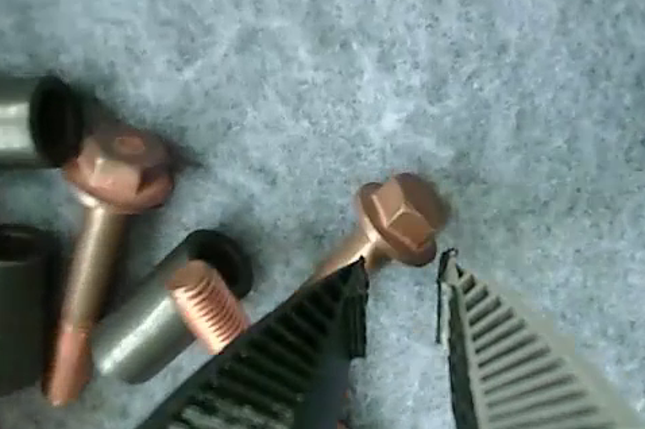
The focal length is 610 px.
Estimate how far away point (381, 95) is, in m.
0.123
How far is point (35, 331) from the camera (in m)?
0.138
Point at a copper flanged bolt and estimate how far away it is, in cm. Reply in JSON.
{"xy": [400, 212], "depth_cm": 11.7}
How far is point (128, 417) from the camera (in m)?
0.163
